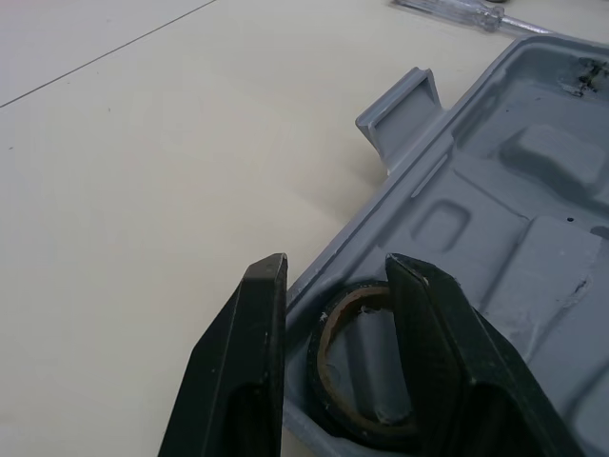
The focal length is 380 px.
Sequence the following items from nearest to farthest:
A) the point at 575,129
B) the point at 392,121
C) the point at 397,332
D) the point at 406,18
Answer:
the point at 397,332 → the point at 392,121 → the point at 575,129 → the point at 406,18

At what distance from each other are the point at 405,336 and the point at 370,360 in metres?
0.016

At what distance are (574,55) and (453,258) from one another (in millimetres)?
122

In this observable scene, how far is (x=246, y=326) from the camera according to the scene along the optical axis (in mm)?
67

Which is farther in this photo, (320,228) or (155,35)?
(155,35)

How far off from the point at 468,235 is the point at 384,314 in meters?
0.041

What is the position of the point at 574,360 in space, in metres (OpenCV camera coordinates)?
(0.071, 0.035, 0.097)

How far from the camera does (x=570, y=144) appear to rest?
136mm

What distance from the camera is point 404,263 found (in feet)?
0.297

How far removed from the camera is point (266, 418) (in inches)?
2.41

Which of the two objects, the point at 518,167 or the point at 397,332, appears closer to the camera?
the point at 397,332

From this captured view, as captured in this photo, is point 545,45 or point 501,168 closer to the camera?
point 501,168

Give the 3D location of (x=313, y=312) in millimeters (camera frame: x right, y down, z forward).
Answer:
(2, 23, 101)

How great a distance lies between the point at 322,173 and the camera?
0.151 meters

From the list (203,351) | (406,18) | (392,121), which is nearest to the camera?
(203,351)

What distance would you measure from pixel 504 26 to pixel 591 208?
0.487 feet

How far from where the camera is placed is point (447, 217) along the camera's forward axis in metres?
0.124

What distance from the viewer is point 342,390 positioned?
0.303ft

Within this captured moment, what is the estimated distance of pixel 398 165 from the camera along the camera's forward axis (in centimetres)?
12.6

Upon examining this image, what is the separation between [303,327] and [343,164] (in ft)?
0.252

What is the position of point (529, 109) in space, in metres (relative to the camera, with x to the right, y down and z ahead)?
(0.097, -0.052, 0.159)

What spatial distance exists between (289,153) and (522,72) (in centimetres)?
11.6

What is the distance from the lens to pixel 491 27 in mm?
217
